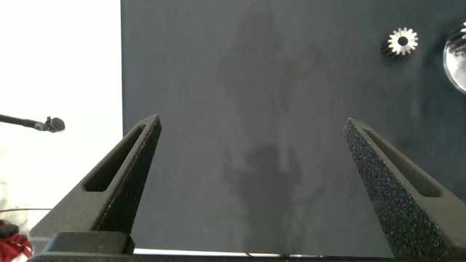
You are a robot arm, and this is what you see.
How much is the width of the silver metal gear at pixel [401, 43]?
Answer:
~38 millimetres
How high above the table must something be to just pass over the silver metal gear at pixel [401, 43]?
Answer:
~26 millimetres
